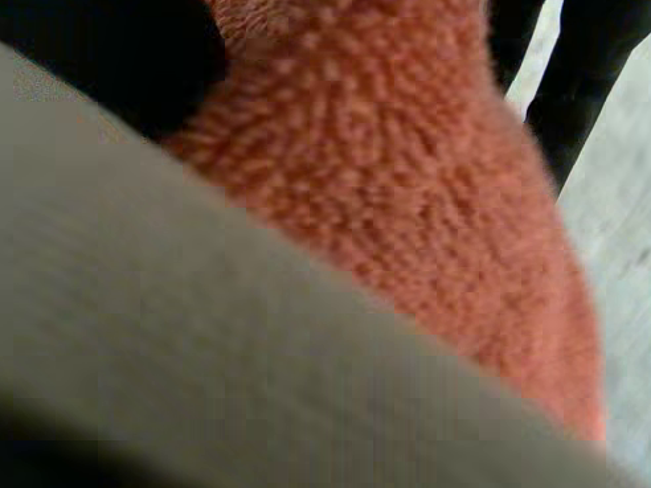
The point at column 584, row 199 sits 47.8 cm from the camera.
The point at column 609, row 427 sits 43.4 cm from the camera.
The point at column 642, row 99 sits 49.1 cm from the camera.
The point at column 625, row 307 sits 45.2 cm from the camera.
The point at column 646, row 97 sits 49.1 cm from the camera.
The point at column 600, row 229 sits 47.0 cm from the camera.
